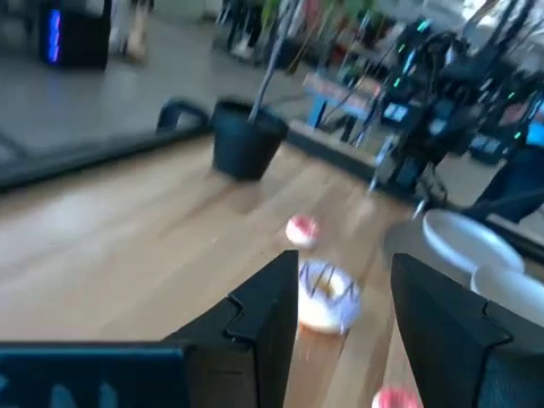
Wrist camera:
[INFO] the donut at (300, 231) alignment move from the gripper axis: 38mm to the left, 148mm down
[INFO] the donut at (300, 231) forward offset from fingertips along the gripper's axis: 366mm
